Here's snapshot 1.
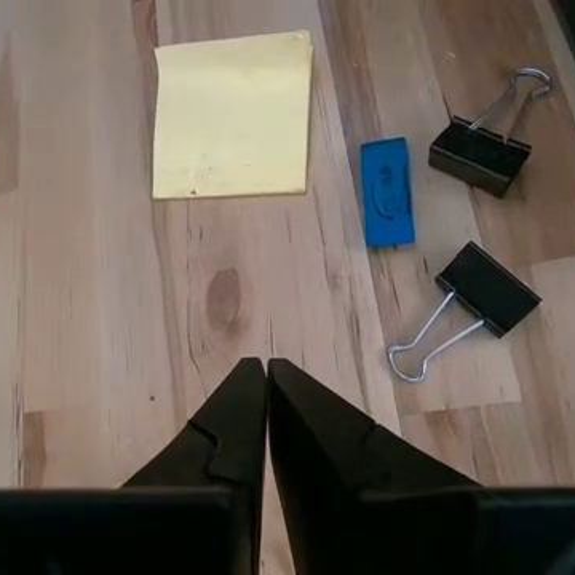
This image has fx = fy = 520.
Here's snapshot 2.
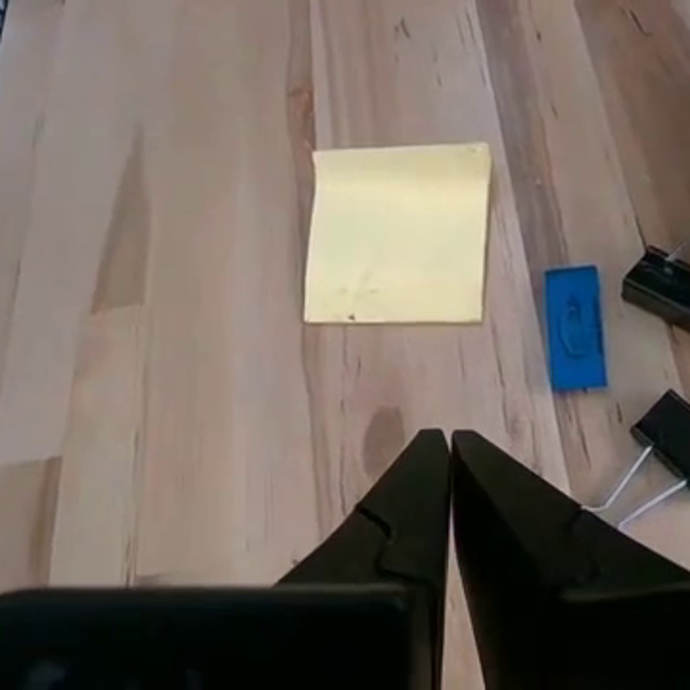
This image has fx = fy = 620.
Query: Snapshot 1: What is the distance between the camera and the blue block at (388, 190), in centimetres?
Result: Roughly 21.4 cm from the viewpoint.
